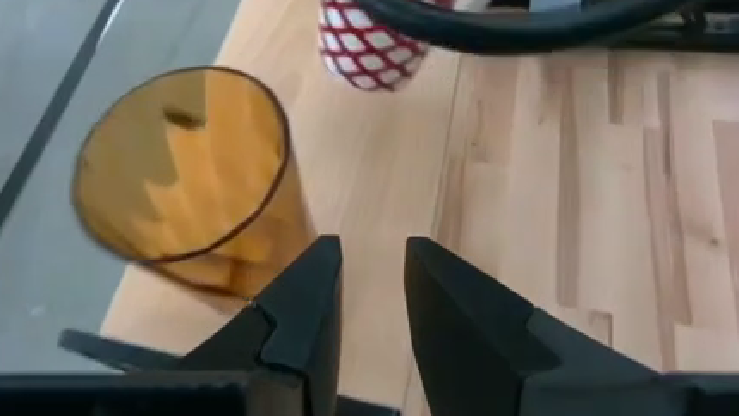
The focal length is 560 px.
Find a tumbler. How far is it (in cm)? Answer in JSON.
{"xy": [189, 183], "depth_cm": 26.1}
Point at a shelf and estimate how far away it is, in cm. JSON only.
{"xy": [593, 191], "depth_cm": 49.6}
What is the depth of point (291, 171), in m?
0.214
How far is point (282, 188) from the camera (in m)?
0.208
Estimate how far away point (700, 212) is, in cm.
46.8
